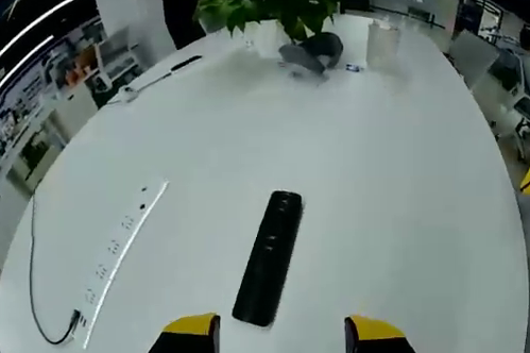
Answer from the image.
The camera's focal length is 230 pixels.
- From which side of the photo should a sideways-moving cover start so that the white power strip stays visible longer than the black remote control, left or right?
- Right
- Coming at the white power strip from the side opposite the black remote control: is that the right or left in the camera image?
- Left
